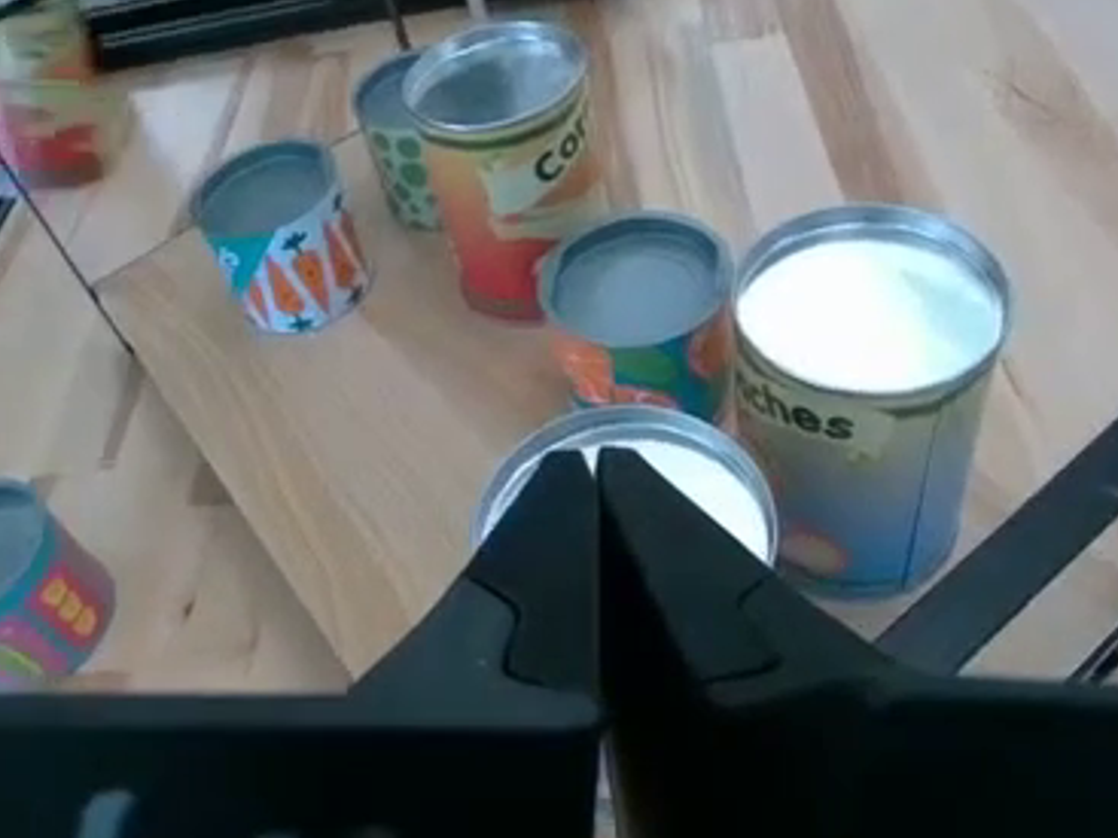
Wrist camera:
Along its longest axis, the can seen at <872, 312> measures 4.5 inches.
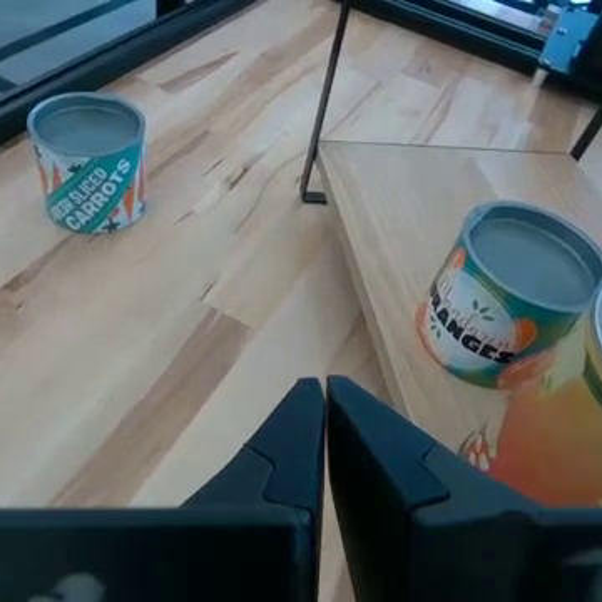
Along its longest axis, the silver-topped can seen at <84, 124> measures 3.3 inches.
